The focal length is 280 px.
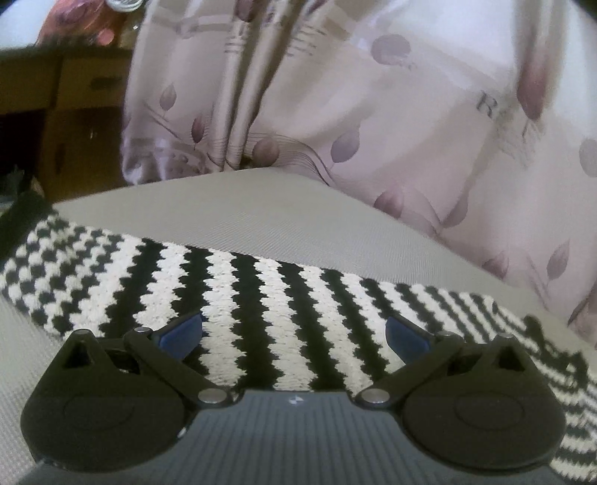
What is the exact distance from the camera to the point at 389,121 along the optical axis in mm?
458

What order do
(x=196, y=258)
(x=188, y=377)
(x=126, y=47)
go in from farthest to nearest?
1. (x=126, y=47)
2. (x=196, y=258)
3. (x=188, y=377)

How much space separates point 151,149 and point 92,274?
72.9 cm

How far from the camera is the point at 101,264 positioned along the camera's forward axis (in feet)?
0.57

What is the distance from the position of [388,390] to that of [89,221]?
0.27 meters

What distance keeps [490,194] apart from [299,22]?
461mm

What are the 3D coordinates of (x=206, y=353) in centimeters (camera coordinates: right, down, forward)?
(-5.0, 5.9, 14.5)

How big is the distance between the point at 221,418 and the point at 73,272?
17.2 centimetres

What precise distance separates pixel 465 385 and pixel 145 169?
0.91 metres

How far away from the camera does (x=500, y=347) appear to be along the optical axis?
0.239ft

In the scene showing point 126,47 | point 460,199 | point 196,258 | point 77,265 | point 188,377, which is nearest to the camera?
point 188,377

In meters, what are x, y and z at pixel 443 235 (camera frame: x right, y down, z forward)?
(0.272, -0.024, 0.462)

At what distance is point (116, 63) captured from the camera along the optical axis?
20.28 inches

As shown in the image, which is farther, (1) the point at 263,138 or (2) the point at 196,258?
(1) the point at 263,138

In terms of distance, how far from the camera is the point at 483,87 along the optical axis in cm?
34.9

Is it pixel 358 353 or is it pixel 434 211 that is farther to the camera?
pixel 434 211

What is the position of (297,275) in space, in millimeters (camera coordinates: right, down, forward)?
(2, 24, 244)

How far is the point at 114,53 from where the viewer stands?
0.49 metres

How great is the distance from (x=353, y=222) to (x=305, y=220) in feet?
0.30

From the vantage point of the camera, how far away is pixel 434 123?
1.373 feet

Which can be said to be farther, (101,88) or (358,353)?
(101,88)

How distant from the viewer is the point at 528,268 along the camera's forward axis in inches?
15.75

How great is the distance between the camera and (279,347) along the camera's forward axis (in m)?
0.17
